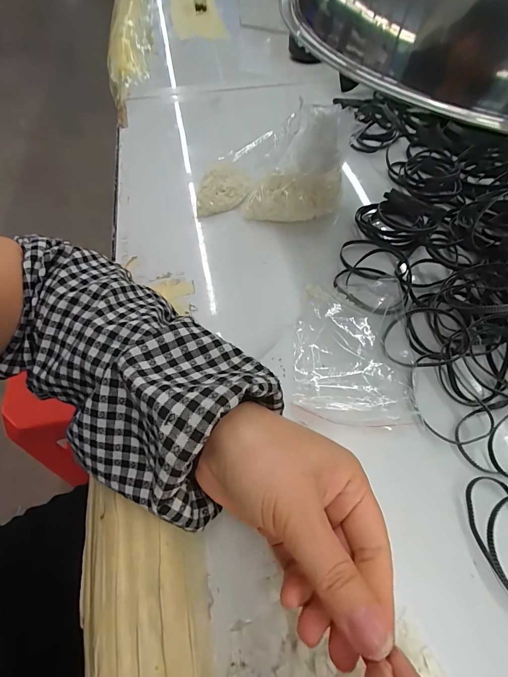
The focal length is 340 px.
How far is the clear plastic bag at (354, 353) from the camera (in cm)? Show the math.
Edges: (363, 286), (363, 426)
Actual size ≈ 11.2 cm
Size in pixels = 426 - 286 = 140 px
Distance from the camera = focal length · actual size / size in pixels = 340 · 11.2 / 140 = 27.2 cm
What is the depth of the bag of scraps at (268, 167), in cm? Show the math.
Edges: (198, 185), (341, 185)
Actual size ≈ 14.4 cm
Size in pixels = 341 - 198 = 143 px
Distance from the camera = focal length · actual size / size in pixels = 340 · 14.4 / 143 = 34.2 cm
